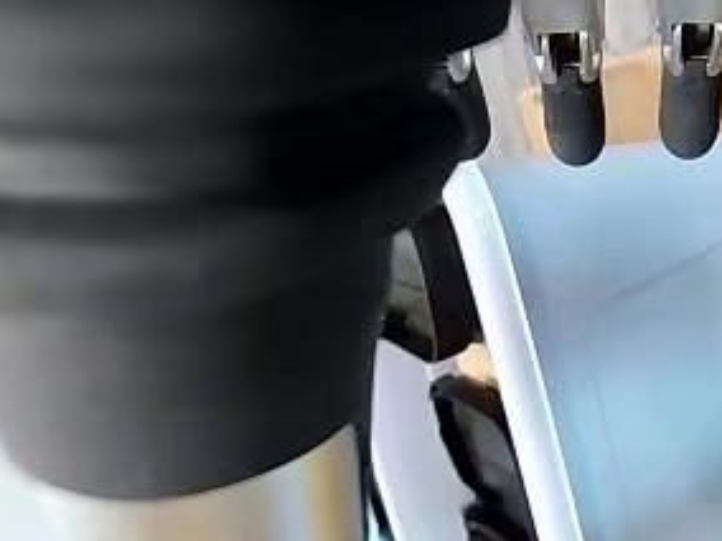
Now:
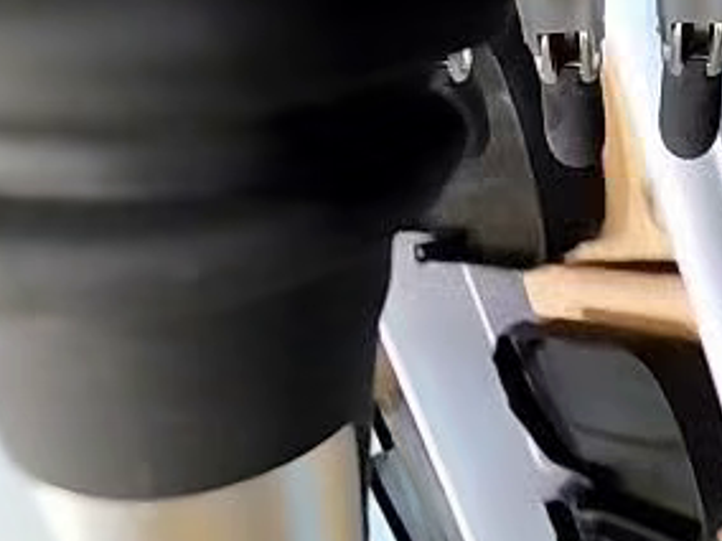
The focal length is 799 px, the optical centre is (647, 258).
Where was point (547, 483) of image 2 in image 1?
[463, 500]
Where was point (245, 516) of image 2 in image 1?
on the gripper
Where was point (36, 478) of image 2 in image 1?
on the gripper
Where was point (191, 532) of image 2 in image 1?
on the gripper
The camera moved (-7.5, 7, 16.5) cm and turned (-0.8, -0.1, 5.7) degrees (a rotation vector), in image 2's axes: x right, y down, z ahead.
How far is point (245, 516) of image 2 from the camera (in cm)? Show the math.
Same point in image 1: it moves with the camera, so can't triangulate
Depth by eye ≈ 6.5 cm
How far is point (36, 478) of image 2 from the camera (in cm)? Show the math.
Same point in image 1: it moves with the camera, so can't triangulate
Depth by eye ≈ 6.1 cm
